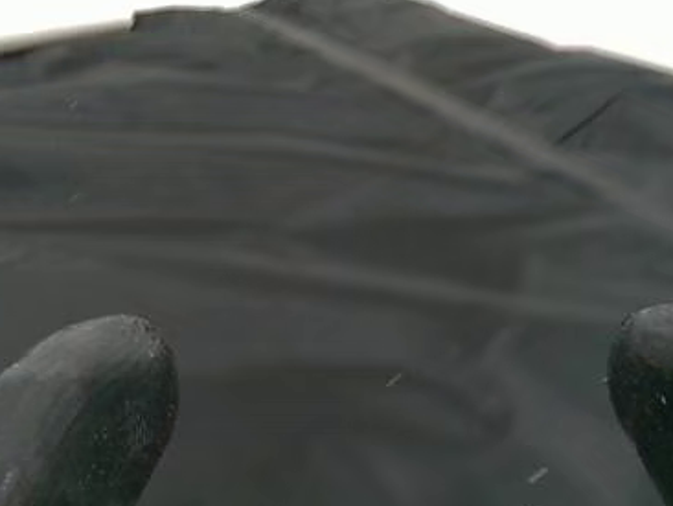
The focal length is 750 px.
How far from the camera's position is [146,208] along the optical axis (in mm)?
298

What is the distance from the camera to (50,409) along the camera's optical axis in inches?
2.66

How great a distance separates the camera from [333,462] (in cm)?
18.5

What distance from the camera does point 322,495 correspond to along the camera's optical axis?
0.578 ft

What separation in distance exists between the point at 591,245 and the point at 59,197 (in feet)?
0.69

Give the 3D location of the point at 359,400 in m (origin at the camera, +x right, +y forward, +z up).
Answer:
(0.006, 0.205, -0.041)

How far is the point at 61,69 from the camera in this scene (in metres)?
0.42

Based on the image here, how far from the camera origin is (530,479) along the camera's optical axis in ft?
0.60

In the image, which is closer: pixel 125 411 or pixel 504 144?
pixel 125 411

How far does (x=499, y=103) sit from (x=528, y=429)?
244 millimetres

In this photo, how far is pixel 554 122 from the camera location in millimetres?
378

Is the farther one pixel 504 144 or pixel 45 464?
pixel 504 144

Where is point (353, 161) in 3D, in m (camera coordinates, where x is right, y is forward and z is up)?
(0.008, 0.341, 0.041)

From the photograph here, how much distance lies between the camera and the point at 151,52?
1.466 feet

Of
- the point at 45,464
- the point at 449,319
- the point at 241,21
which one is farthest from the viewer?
the point at 241,21

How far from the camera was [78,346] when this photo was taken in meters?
0.08

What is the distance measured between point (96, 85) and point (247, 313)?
222 mm

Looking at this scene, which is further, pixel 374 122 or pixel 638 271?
pixel 374 122

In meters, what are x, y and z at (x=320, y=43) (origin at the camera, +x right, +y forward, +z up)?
(-0.010, 0.482, 0.133)

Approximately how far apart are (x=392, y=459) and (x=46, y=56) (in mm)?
350

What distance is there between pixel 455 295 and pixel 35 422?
0.20 meters

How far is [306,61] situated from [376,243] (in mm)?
212

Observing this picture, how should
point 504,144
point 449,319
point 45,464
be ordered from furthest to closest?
point 504,144, point 449,319, point 45,464
